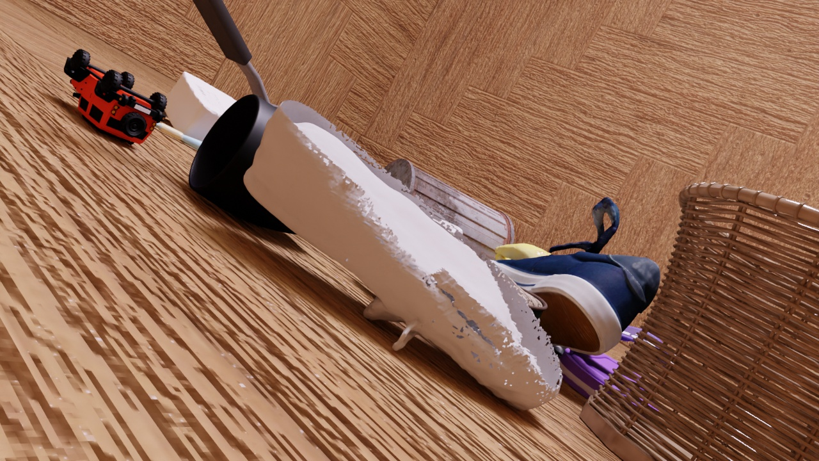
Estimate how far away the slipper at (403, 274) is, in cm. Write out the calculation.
Edge pixels: (258, 145), (551, 398)
Physical size across the line of sight ≈ 24.4 cm
Apparent size = √((551 − 258)² + (398 − 145)²) = 387 px
Focal length ≈ 590 px
Depth = focal length × physical size ÷ apparent size = 590 × 24.4 ÷ 387 = 37.2 cm
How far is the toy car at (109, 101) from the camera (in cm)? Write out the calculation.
Edge pixels: (64, 66), (164, 117)
Physical size across the line of sight ≈ 9.3 cm
Apparent size = √((164 − 64)² + (117 − 66)²) = 112 px
Depth = focal length × physical size ÷ apparent size = 590 × 9.3 ÷ 112 = 49.0 cm
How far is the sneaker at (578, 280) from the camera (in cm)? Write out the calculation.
Edge pixels: (520, 244), (597, 355)
Physical size across the line of sight ≈ 14.9 cm
Apparent size = √((597 − 520)² + (355 − 244)²) = 135 px
Depth = focal length × physical size ÷ apparent size = 590 × 14.9 ÷ 135 = 65.1 cm
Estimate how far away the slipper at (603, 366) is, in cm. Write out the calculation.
Edge pixels: (556, 351), (641, 328)
Physical size across the line of sight ≈ 9.9 cm
Apparent size = √((641 − 556)² + (351 − 328)²) = 88 px
Depth = focal length × physical size ÷ apparent size = 590 × 9.9 ÷ 88 = 66.4 cm
